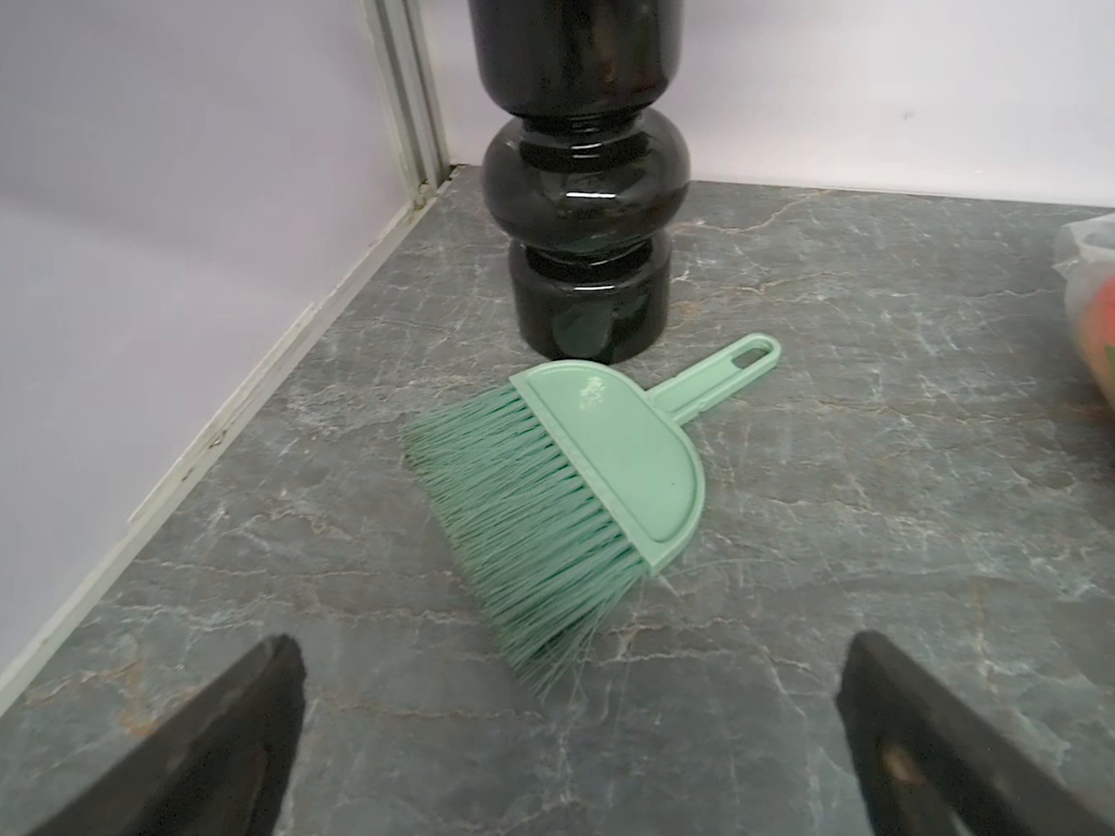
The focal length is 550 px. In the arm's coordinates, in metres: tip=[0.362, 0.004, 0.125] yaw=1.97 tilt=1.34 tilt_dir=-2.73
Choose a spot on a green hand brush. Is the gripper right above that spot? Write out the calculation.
Green hand brush: at (561, 474)
Spot straight below the gripper: (584, 831)
Offset right in the image ~ -0.006 m
Offset up in the image ~ 0.121 m
Image right, in the arm's axes = (cos(yaw), sin(yaw)) = (cos(1.97), sin(1.97)) = (-0.389, 0.921)
Image up, in the arm's axes = (-sin(yaw), cos(yaw)) = (-0.921, -0.389)
Move = offset right * image right + offset up * image up = -0.006 * (-0.389, 0.921) + 0.121 * (-0.921, -0.389) = (-0.109, -0.053) m
New position = tip + move = (0.362, 0.004) + (-0.109, -0.053) = (0.253, -0.049) m
Length of the move = sqrt((-0.109)**2 + (-0.053)**2) = 0.121 m
Lined up (within 0.02 m)? 0.121 >= 0.02, so no
